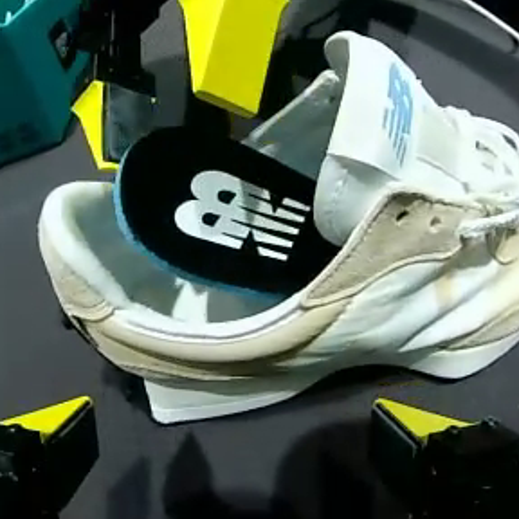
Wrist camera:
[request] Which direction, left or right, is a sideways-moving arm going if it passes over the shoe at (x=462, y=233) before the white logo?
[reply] left
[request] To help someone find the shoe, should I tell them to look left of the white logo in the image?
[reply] no
